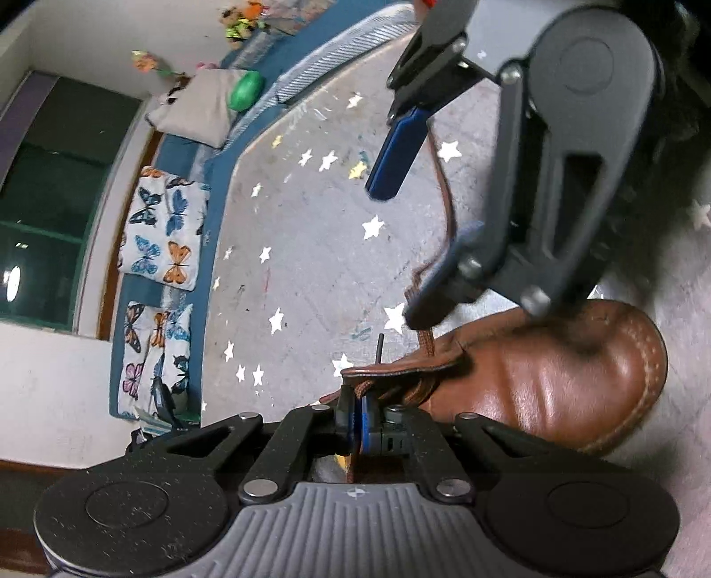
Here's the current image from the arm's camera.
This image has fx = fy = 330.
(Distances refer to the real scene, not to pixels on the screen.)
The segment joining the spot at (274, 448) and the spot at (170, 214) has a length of 178 cm.
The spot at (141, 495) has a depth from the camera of 5 cm.
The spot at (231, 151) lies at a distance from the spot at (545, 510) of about 187 cm.
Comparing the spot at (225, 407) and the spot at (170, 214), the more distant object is the spot at (170, 214).
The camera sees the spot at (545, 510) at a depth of 5 cm.
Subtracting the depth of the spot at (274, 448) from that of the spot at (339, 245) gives 20 cm.
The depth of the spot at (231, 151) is 153 cm.
